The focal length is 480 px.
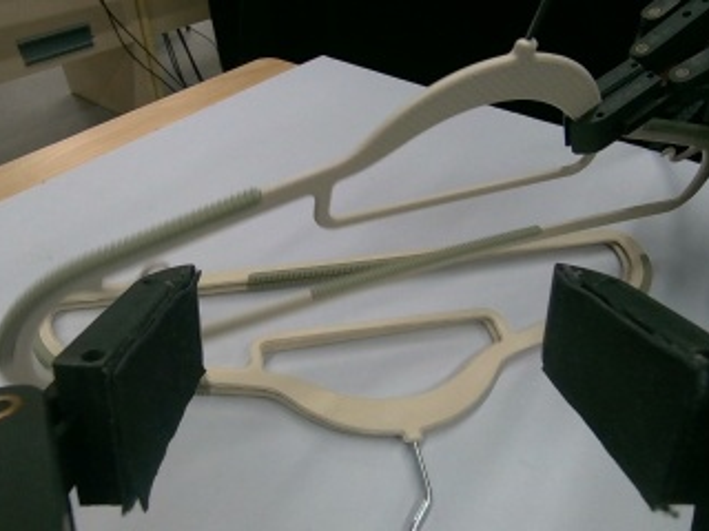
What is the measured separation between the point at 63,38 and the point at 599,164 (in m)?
1.44

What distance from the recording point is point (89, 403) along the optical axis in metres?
0.06

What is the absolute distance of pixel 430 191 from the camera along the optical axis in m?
0.42

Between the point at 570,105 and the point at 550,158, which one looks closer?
the point at 570,105

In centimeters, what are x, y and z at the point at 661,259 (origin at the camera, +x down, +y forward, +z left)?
(-0.4, 36.5, -22.4)

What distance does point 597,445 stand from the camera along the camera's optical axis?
0.26 m

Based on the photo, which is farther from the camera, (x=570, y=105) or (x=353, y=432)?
(x=353, y=432)

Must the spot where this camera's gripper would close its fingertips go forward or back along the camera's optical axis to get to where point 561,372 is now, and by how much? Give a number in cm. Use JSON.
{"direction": "back", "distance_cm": 1.8}

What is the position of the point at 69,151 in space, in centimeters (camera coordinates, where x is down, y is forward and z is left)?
(-11.7, 47.4, 29.3)

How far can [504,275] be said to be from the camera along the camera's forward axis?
0.34 metres

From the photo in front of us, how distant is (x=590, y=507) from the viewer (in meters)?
0.23

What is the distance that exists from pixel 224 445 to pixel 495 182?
311 millimetres

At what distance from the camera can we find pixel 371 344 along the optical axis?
29.4 cm

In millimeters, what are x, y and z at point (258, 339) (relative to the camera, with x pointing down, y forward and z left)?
(44, 279, 57)

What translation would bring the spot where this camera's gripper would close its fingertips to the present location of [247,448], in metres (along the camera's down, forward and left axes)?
(0.085, 0.126, 0.057)

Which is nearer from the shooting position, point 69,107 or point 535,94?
point 535,94

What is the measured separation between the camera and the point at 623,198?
42.2 cm

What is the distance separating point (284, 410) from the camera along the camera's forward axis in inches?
10.10

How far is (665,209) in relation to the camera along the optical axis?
39.3 centimetres

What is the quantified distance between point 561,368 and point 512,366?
0.664 feet

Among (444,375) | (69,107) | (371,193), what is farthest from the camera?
(69,107)

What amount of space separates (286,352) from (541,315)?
0.17 meters

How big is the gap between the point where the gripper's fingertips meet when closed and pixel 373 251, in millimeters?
242

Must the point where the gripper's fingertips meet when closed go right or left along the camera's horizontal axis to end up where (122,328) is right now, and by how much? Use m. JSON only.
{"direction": "left", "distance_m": 0.038}

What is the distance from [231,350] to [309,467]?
85mm

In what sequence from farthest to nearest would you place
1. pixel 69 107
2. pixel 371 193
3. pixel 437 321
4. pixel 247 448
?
1. pixel 69 107
2. pixel 371 193
3. pixel 437 321
4. pixel 247 448

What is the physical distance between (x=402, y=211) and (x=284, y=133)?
0.562 feet
